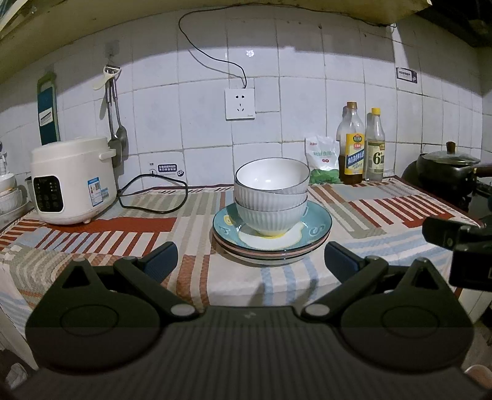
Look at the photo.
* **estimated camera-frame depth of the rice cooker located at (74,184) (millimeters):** 419
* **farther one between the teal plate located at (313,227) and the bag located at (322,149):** bag
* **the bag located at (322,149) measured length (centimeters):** 14.8
